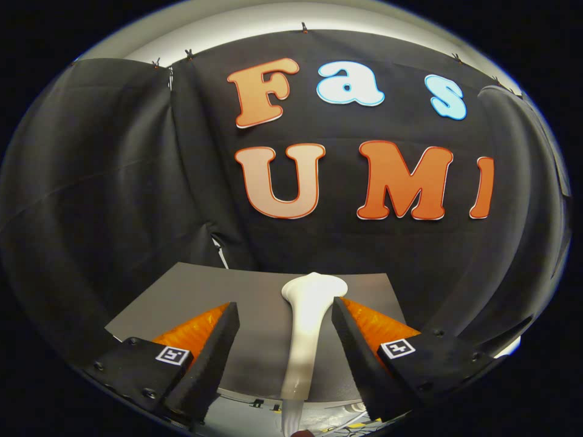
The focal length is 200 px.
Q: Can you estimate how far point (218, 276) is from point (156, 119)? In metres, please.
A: 0.741
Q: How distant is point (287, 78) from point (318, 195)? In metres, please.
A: 0.558
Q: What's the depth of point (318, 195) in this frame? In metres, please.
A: 0.738
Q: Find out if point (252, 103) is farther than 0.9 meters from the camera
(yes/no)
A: No.
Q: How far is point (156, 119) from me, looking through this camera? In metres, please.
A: 0.549
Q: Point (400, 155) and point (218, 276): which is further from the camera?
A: point (400, 155)
